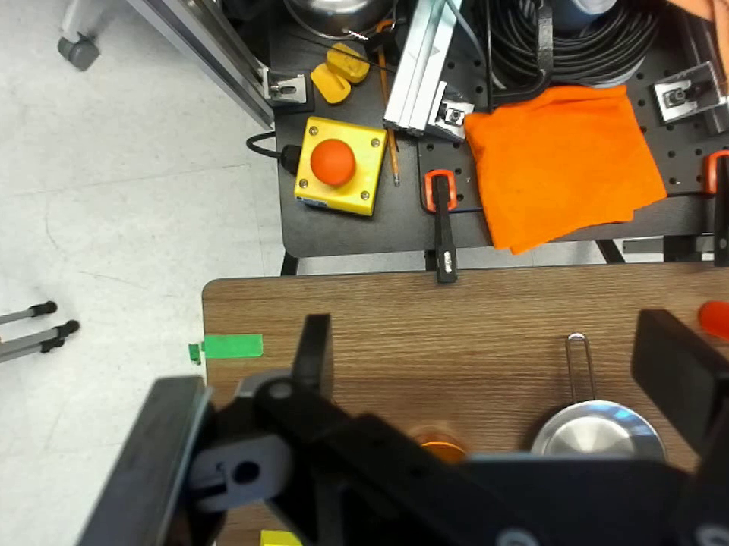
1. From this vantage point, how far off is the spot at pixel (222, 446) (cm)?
10.8 cm
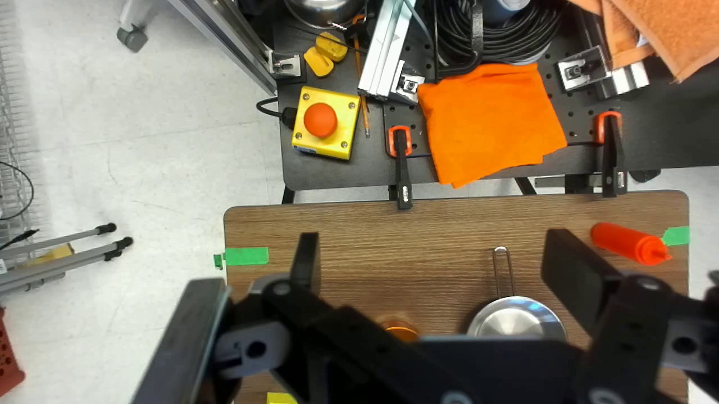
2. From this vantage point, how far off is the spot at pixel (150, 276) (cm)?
128.3 cm
